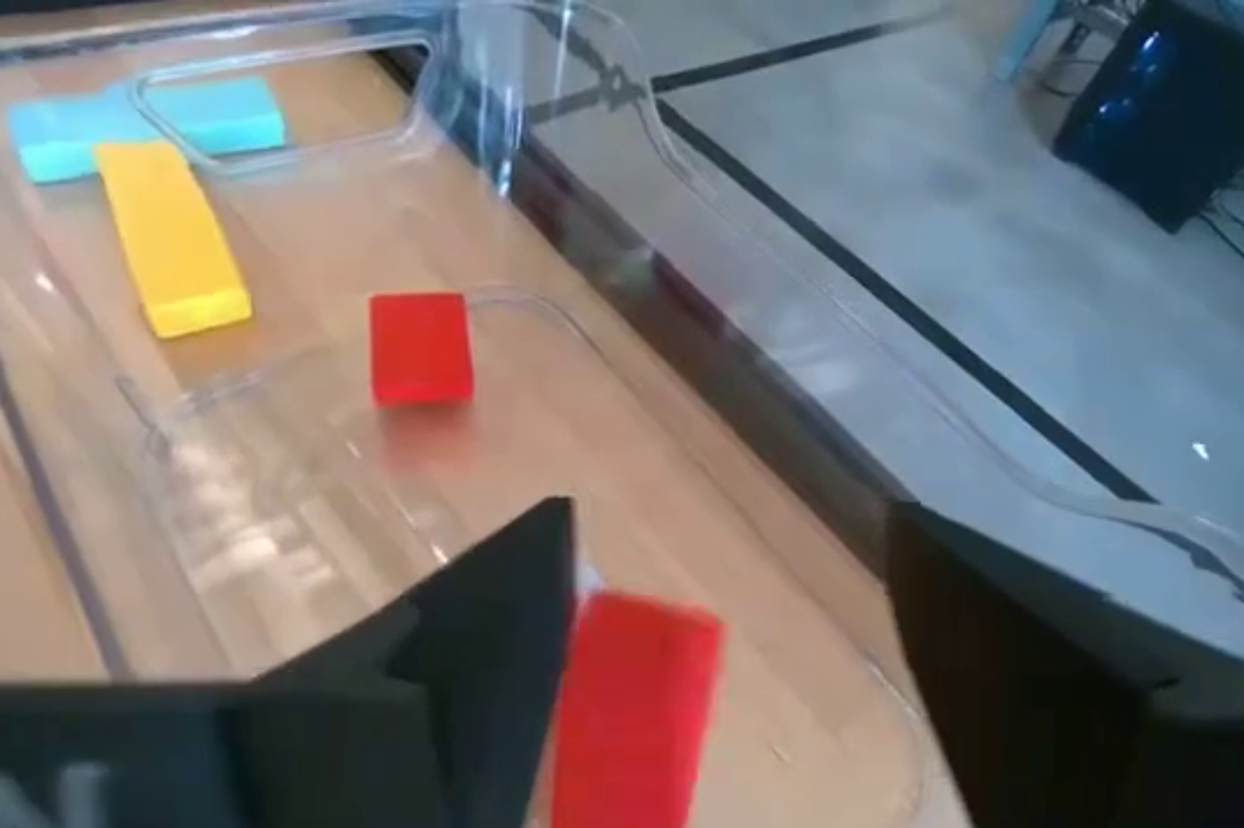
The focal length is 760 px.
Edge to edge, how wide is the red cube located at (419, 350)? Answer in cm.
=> about 3.1 cm
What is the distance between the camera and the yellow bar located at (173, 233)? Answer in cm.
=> about 25.7 cm
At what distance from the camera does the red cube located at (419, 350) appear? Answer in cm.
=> about 23.8 cm
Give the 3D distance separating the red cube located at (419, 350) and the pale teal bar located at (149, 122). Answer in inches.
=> about 6.7 in
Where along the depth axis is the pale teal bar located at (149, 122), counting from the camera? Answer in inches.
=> about 11.8 in
